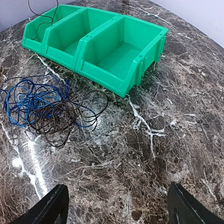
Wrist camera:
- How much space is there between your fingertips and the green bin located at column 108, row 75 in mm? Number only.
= 222
